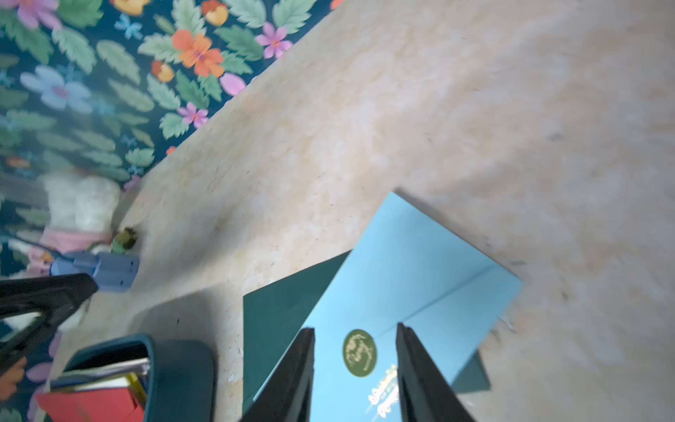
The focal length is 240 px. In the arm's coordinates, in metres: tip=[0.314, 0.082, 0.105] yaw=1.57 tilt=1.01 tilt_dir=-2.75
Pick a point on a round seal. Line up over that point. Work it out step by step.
Round seal: pixel (359, 352)
Going straight down, the gripper lands at: (414, 334)
Offset right in the picture ≈ -0.043 m
Offset up in the picture ≈ -0.012 m
Picture right, in the arm's axes = (cos(yaw), sin(yaw)) = (cos(1.57), sin(1.57)) = (0.001, 1.000)
Picture up, in the arm's axes = (-sin(yaw), cos(yaw)) = (-1.000, 0.001)
Move = offset right × picture right + offset up × picture up = -0.043 × (0.001, 1.000) + (-0.012) × (-1.000, 0.001) = (0.012, -0.043) m
Goal = tip + move = (0.314, 0.082) + (0.012, -0.043) = (0.326, 0.039) m
Length of the move = √(0.012² + (-0.043)²) = 0.045 m
Already lined up (within 0.02 m)? 0.045 ≥ 0.02, so no
